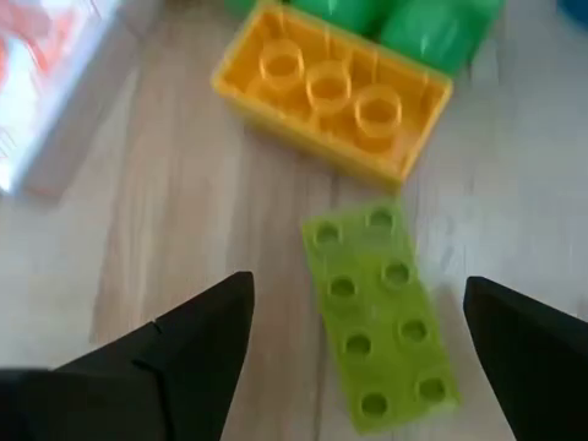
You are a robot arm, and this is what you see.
Sliding the green brick at (428,20) straight sideways out of the frame, which way is the shorter trip, left or right? Right
To crop this photo so the white picture card at (5,75) is cut out but the yellow brick at (331,103) stays in, which side should be trimmed: right or left? Left
If you packed items into a bag while scanning the picture left to right, would the flat lime-green brick at (377,317) go in after the white picture card at (5,75)? Yes
A scan reads the image's pixels row by row starting from the top. Which does it reach first, the green brick at (428,20) or the yellow brick at (331,103)? The green brick
